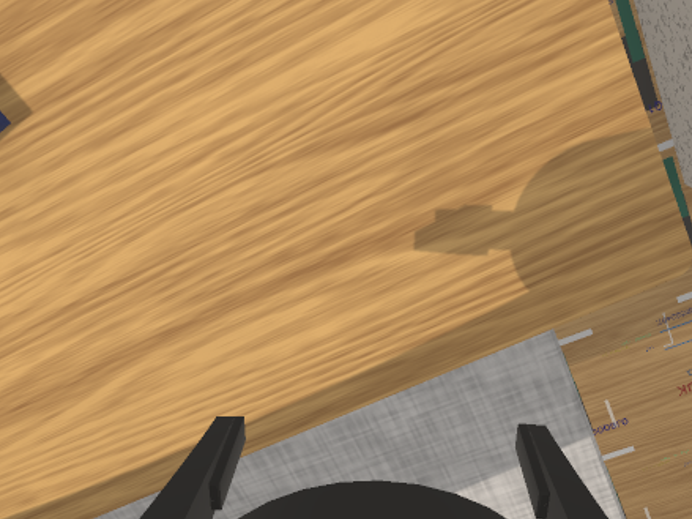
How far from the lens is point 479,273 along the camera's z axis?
11.26 inches

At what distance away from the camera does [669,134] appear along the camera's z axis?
3.435 feet

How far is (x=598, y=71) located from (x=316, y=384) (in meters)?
0.181

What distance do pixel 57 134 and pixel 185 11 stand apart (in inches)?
2.94

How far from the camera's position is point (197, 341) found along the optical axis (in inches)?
12.13

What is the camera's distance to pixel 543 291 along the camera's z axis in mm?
286

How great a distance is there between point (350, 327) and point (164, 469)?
0.125 m

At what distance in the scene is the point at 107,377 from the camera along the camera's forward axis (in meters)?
0.318

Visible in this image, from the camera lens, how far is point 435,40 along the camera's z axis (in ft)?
0.844

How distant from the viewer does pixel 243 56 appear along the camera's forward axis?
0.265m

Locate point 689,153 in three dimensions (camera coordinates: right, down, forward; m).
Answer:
(0.526, -0.161, 0.995)

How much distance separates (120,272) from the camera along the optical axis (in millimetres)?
300

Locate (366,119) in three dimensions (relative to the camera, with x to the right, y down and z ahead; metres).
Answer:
(0.008, -0.056, 0.269)

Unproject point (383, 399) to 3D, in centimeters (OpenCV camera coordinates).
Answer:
(1.8, 6.7, 31.1)

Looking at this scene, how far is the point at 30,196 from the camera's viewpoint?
0.957 feet
